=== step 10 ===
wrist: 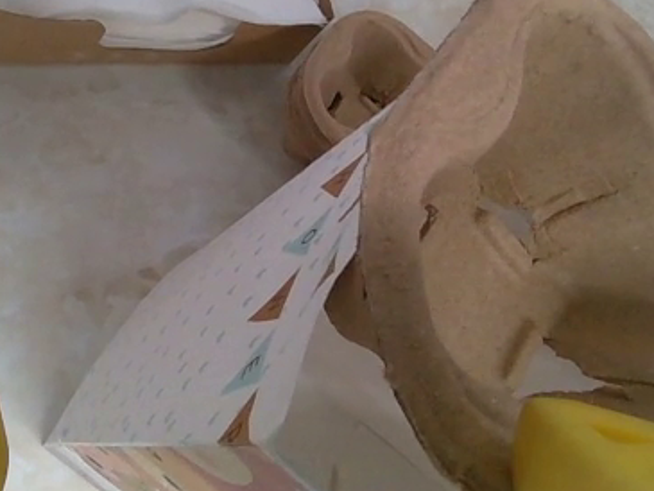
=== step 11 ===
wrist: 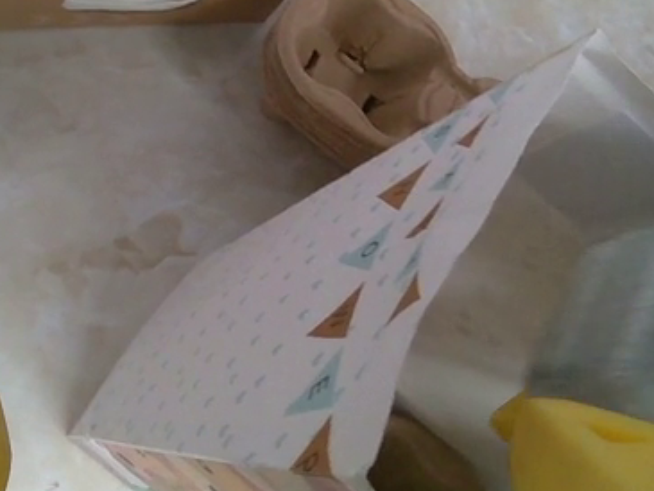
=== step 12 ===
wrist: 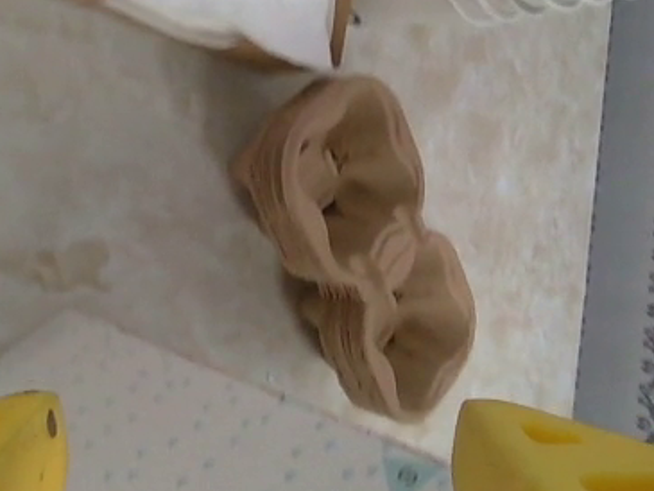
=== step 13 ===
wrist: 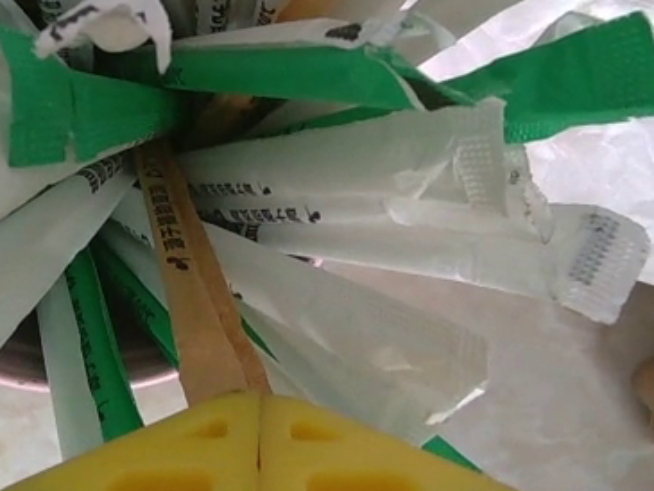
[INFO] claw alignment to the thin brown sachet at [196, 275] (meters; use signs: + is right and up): (-0.01, +0.01)
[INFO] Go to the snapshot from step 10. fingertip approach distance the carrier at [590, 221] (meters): 0.07
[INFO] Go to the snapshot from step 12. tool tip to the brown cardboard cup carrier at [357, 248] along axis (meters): 0.28
